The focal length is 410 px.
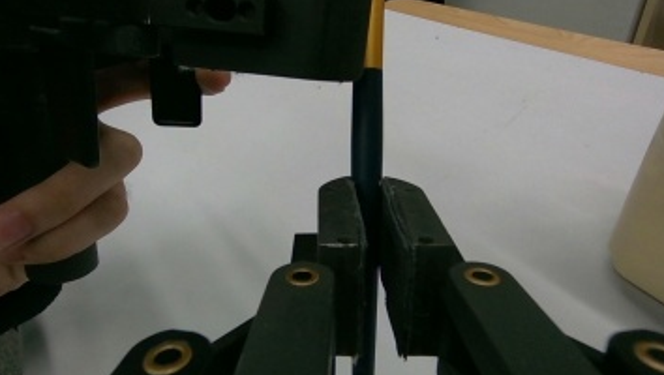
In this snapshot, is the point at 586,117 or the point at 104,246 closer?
the point at 104,246

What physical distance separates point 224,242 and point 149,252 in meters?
0.053

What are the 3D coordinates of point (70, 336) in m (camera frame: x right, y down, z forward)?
(-0.152, 0.086, 0.233)

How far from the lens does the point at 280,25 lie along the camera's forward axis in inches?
3.23

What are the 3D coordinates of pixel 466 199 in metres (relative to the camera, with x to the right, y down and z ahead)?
(0.089, 0.008, 0.270)

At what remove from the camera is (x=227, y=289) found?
0.243m

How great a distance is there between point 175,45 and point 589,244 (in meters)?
0.237

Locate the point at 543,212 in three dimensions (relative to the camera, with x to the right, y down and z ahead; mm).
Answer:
(131, 16, 252)

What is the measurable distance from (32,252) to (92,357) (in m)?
0.097

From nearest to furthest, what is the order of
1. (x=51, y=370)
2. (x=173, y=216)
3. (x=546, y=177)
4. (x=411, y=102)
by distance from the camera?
1. (x=51, y=370)
2. (x=546, y=177)
3. (x=173, y=216)
4. (x=411, y=102)

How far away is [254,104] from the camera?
420mm

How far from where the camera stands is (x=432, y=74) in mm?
409

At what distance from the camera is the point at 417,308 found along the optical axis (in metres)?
0.075

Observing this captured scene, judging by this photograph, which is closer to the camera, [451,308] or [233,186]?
[451,308]

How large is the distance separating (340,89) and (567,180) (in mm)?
229

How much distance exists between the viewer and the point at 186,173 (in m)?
0.342

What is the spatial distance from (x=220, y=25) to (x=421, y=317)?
0.067m

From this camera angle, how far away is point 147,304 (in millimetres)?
243

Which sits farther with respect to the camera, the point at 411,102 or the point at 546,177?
the point at 411,102

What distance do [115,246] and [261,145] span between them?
14.1 centimetres

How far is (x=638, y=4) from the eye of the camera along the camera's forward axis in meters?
1.160

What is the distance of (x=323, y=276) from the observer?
0.066m

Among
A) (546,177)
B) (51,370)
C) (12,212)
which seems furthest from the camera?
(546,177)
